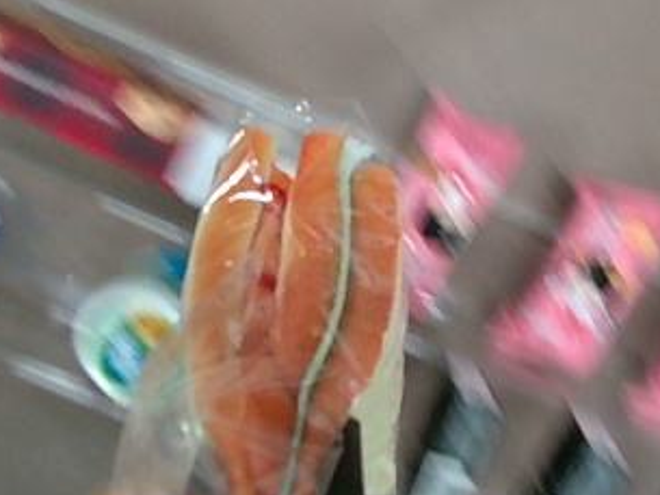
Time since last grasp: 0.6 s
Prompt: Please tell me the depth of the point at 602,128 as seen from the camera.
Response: 0.539 m.

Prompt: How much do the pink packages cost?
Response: I can't tell the price of the pink packages from this photo.

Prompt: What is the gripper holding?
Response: An orange item in clear plastic wrap

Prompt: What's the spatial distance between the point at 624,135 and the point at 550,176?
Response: 0.055 m.

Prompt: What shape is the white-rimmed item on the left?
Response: Round

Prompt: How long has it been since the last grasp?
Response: 0.6 s

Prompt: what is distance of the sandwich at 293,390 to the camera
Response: 0.136 m.

